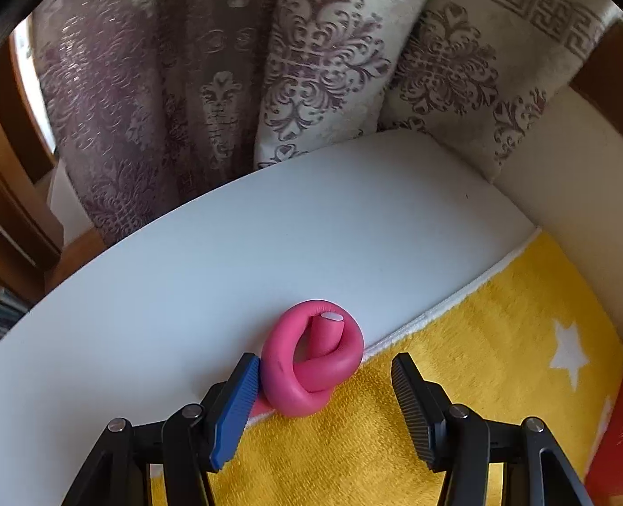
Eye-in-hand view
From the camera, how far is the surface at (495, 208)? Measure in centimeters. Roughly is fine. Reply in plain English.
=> The distance from the camera to the surface at (495, 208) is 23 centimeters.
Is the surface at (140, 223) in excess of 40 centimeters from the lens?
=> no
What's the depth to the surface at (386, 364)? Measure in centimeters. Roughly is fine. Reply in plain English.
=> In this image, the depth of the surface at (386, 364) is roughly 13 centimeters.
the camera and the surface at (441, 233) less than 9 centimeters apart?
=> no
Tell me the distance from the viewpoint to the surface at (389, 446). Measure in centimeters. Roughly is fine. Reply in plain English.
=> The surface at (389, 446) is at a depth of 11 centimeters.
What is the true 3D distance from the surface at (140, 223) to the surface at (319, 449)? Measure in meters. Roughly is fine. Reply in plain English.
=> The distance of the surface at (140, 223) from the surface at (319, 449) is about 0.30 meters.
